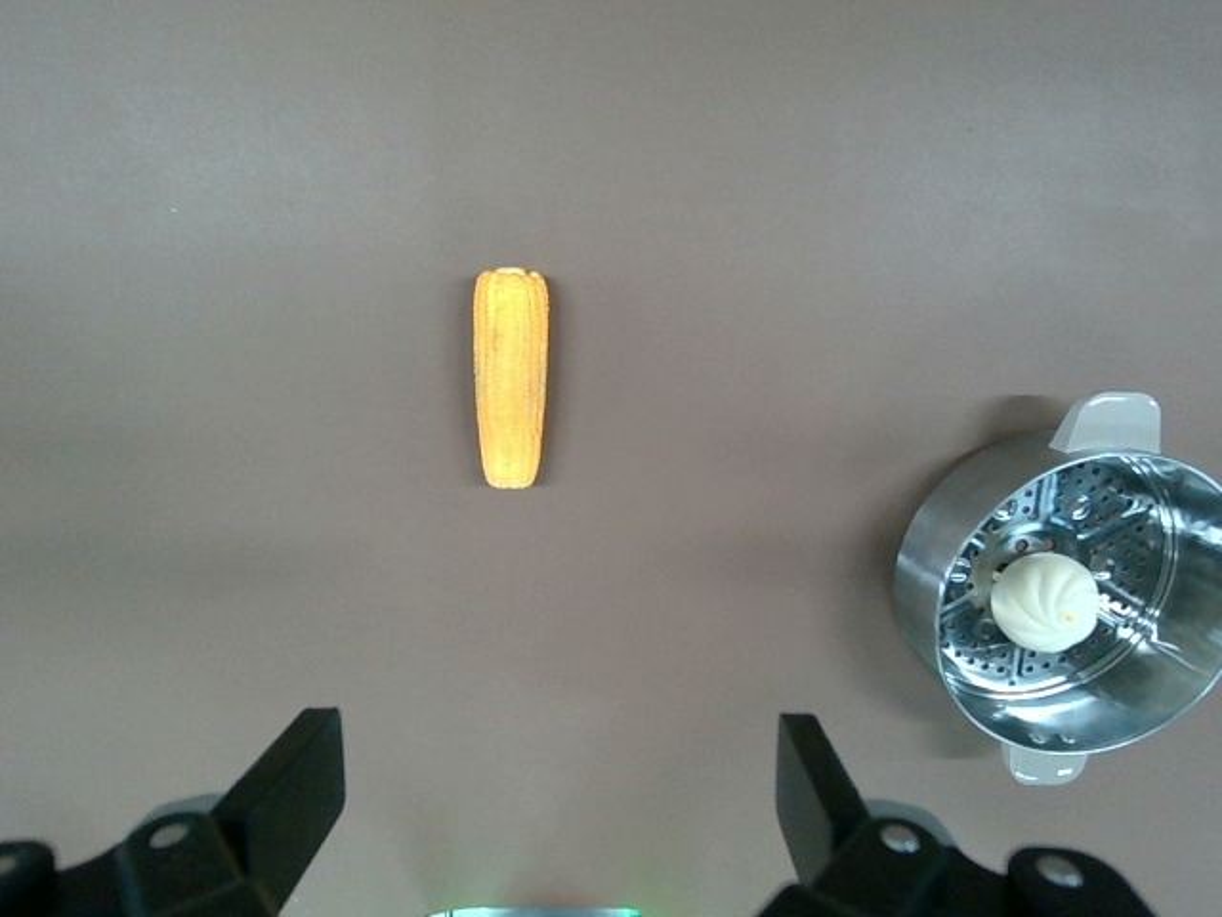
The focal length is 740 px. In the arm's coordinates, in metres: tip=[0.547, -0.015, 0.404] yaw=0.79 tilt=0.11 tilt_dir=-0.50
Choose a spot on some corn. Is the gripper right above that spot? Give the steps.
Corn: at (510, 297)
Going straight down, the gripper lands at: (579, 422)
Offset right in the picture ≈ -0.043 m
Offset up in the picture ≈ 0.092 m
Picture right, in the arm's axes = (cos(yaw), sin(yaw)) = (cos(0.79), sin(0.79)) = (0.704, 0.710)
Picture up, in the arm's axes = (-sin(yaw), cos(yaw)) = (-0.710, 0.704)
Move = offset right × picture right + offset up × picture up = -0.043 × (0.704, 0.710) + 0.092 × (-0.710, 0.704) = (-0.096, 0.034) m
Target = tip + move = (0.547, -0.015) + (-0.096, 0.034) = (0.451, 0.019) m
Length of the move = √((-0.096)² + 0.034²) = 0.102 m
Lined up (within 0.02 m)? 0.102 ≥ 0.02, so no
